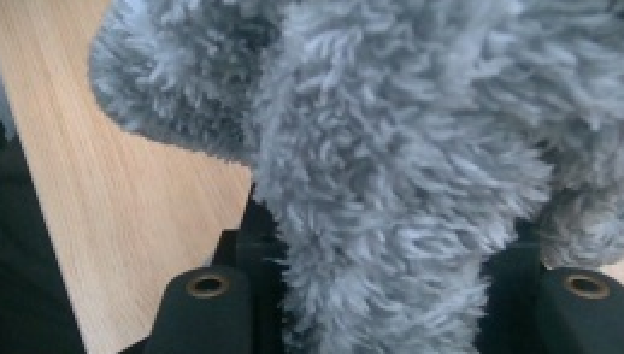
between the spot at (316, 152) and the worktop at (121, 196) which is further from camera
the worktop at (121, 196)
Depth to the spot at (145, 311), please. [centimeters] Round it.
19 cm
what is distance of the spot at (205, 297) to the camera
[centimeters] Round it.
7 cm
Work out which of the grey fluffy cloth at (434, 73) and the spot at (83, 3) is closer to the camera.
the grey fluffy cloth at (434, 73)
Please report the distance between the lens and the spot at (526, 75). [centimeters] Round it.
6 cm
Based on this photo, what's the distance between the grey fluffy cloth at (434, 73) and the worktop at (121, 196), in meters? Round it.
0.18 m
